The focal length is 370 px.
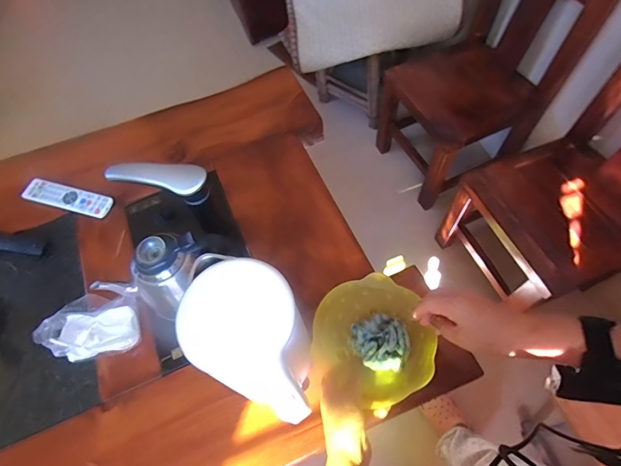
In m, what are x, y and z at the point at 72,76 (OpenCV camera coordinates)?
(-1.413, -0.930, 2.168)

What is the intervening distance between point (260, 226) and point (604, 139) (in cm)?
114.5

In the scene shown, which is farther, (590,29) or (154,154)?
(590,29)

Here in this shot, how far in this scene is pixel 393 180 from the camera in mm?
1791

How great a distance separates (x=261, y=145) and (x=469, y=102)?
95.7cm

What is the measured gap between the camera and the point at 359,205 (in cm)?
187.0

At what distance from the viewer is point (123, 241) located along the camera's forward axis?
2.384 feet

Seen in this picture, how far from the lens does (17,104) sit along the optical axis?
210.4 cm

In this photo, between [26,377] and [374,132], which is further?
[374,132]

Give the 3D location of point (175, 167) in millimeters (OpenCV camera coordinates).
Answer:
(-210, -101, 565)

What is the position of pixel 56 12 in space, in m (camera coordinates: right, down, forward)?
(-1.416, -1.226, 2.034)

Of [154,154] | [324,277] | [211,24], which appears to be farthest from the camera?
[211,24]

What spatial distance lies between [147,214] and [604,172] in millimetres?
1336

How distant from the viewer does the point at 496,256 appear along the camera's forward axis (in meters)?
1.26

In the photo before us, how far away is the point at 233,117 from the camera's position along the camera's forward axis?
85.2 cm

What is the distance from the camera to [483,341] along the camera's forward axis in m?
0.42

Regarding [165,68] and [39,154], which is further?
[165,68]

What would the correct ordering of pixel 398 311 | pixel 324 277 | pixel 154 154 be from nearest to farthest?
pixel 398 311 → pixel 324 277 → pixel 154 154

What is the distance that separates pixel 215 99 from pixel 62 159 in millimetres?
377

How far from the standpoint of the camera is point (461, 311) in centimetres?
43.5

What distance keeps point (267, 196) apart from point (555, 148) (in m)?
1.00

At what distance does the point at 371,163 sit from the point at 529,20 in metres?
0.86

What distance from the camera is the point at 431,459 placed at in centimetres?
116.9
